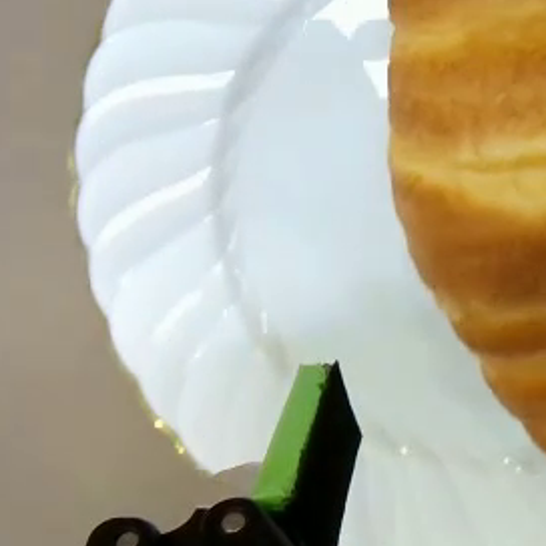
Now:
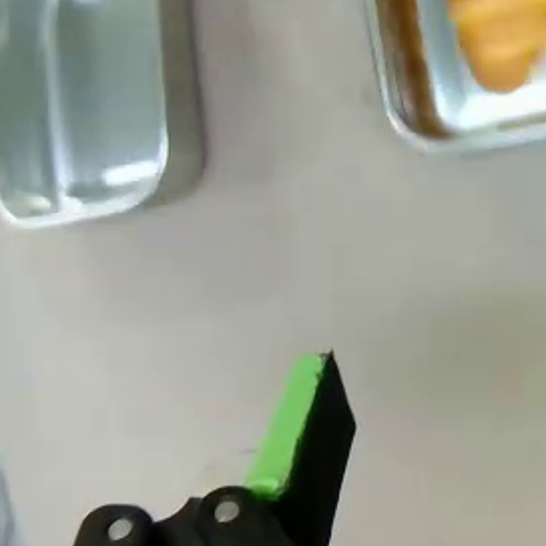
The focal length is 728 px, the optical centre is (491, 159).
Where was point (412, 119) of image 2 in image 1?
out of view
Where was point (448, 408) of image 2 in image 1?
out of view
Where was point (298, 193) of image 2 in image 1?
out of view
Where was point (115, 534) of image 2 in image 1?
on the gripper
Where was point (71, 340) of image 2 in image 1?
out of view
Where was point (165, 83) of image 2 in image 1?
out of view
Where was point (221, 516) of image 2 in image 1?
on the gripper
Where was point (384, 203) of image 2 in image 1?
out of view
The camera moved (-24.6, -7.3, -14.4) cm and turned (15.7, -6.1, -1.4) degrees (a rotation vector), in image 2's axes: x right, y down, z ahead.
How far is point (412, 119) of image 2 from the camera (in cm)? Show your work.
Match in image 1: out of view, so can't triangulate
Estimated depth ≈ 33.7 cm
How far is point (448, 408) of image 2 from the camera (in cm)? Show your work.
Match in image 1: out of view, so can't triangulate
Estimated depth ≈ 36.1 cm
